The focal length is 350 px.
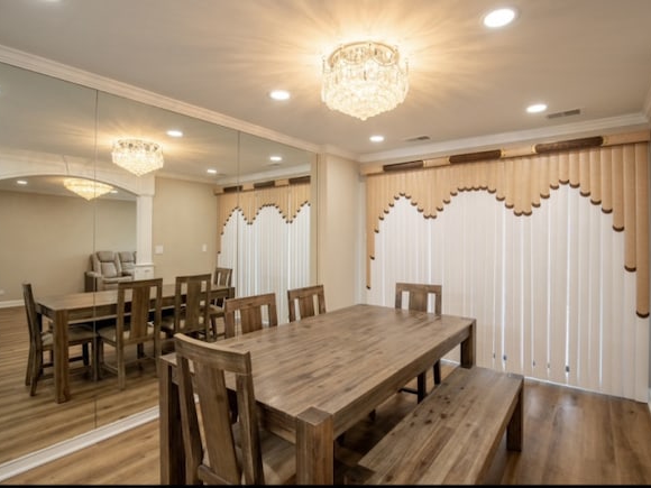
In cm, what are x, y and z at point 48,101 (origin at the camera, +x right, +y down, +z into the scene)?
(-191, -98, 246)

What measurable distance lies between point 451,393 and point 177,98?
2.97 m

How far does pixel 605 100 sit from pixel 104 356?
445 cm

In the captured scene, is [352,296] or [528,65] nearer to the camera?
[528,65]

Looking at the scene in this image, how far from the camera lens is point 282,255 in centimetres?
422

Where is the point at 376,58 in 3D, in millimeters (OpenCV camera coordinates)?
(284, -1023, 1922)

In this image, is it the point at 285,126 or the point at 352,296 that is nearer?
the point at 285,126

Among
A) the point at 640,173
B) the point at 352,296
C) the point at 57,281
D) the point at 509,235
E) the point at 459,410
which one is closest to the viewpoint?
the point at 459,410

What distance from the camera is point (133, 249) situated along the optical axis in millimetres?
2850

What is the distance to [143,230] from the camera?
2933mm

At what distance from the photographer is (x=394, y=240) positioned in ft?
14.9

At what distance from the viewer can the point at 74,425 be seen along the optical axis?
8.13 ft

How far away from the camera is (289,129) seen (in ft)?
12.0

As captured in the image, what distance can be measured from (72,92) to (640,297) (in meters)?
4.79

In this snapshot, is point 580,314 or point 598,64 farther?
point 580,314

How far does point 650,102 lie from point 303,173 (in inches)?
128

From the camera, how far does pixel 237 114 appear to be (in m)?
3.23

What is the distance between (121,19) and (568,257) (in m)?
3.97

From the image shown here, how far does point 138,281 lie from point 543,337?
3.83m

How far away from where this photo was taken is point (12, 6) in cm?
172

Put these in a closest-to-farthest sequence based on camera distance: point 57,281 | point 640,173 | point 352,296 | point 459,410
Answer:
point 459,410 < point 57,281 < point 640,173 < point 352,296

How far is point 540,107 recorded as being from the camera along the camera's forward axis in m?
2.92

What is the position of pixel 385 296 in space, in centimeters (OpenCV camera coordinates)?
(80, 70, 462)
